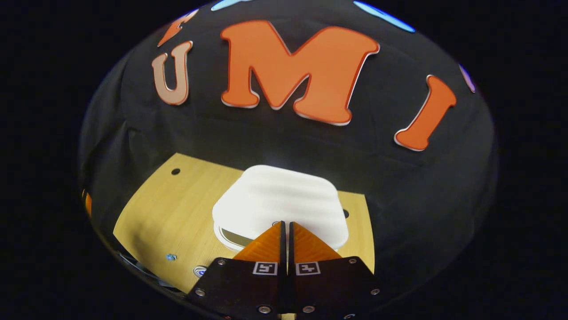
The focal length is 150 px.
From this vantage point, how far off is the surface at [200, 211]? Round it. 18 inches
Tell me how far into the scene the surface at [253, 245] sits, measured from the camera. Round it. 4 inches
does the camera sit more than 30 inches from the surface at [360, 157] no
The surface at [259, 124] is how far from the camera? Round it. 16 inches
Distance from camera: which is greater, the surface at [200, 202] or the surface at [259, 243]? the surface at [200, 202]
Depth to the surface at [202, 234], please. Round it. 15 inches
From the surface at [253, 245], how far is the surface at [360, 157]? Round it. 17 inches
